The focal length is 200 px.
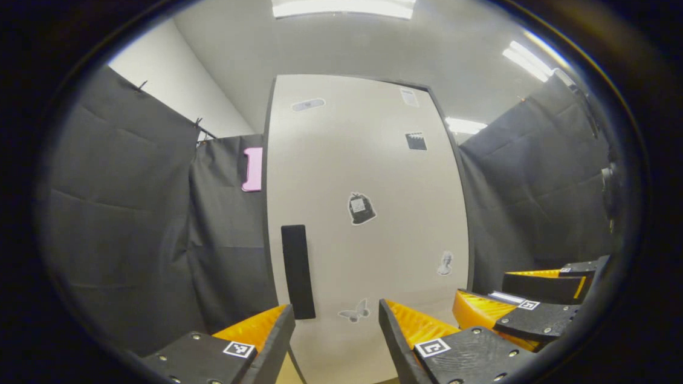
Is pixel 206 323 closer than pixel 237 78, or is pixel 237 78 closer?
pixel 206 323

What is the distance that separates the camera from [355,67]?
67.21 inches

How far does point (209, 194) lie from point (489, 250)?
64.26 inches

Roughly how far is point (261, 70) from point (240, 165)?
1.480 m

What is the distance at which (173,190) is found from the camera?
74.0 centimetres

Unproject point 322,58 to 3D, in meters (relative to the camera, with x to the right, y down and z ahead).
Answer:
(-0.170, -1.590, 1.551)

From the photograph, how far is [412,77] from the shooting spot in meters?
1.810

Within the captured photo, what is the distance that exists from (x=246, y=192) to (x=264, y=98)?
181.5 centimetres

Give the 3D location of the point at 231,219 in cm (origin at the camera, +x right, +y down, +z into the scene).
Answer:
(-57.7, 15.9, 88.3)

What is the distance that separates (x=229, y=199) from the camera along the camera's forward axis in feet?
3.050

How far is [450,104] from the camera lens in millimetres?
2238

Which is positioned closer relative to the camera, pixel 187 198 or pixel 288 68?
pixel 187 198

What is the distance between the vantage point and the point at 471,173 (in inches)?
41.71

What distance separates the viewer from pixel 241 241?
2.785ft

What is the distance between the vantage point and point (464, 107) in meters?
2.255

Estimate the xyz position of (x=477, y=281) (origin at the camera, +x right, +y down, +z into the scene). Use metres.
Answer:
(0.766, 0.541, 0.764)

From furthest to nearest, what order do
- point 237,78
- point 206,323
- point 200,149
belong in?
point 237,78 > point 200,149 > point 206,323

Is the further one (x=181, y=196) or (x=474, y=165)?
(x=474, y=165)

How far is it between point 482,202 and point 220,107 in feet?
8.754

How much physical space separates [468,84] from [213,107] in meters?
3.106

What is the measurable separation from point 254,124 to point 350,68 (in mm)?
1717

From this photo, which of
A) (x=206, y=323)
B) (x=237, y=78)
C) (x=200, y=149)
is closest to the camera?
(x=206, y=323)

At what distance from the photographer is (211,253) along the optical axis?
2.535 feet
